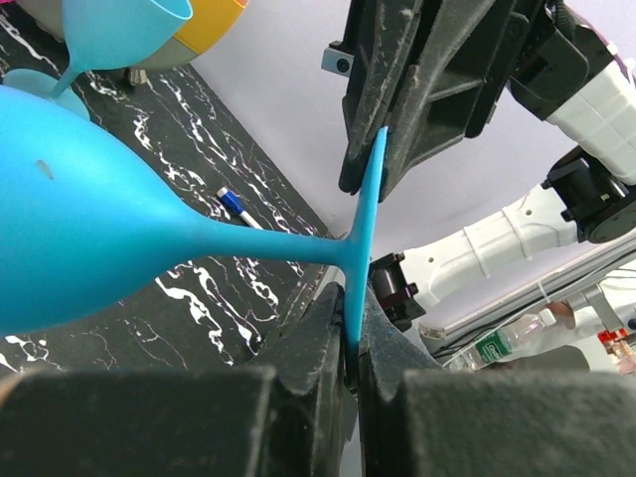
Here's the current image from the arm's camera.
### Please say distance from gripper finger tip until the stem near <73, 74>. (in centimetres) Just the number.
40.0

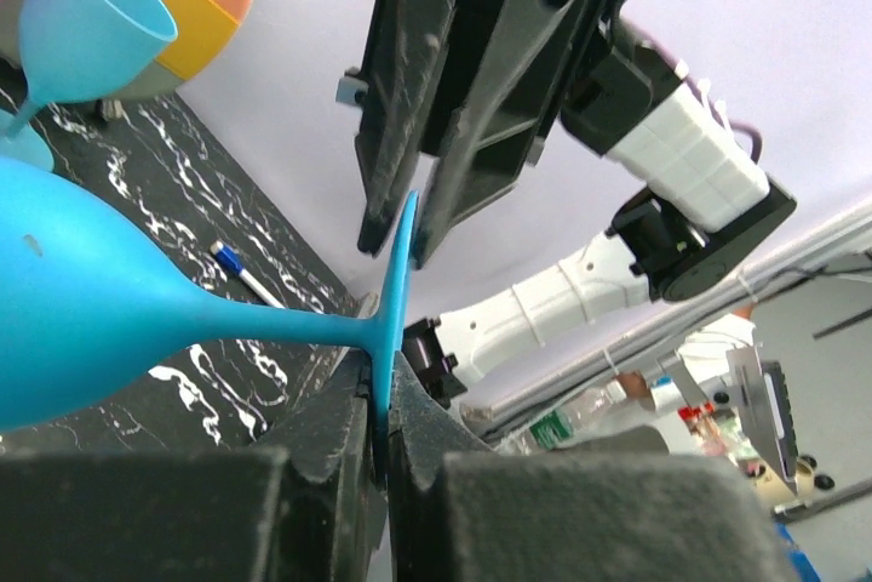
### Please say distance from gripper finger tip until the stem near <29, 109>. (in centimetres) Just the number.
40.3

